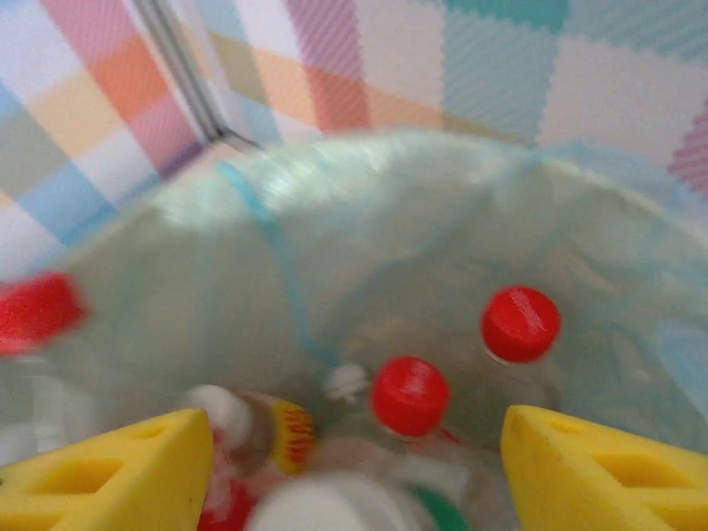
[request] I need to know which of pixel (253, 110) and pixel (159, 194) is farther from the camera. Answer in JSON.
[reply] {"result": "pixel (253, 110)"}
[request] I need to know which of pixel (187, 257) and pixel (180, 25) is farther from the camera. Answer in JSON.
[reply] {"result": "pixel (180, 25)"}
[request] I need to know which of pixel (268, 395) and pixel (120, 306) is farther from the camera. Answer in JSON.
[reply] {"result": "pixel (268, 395)"}
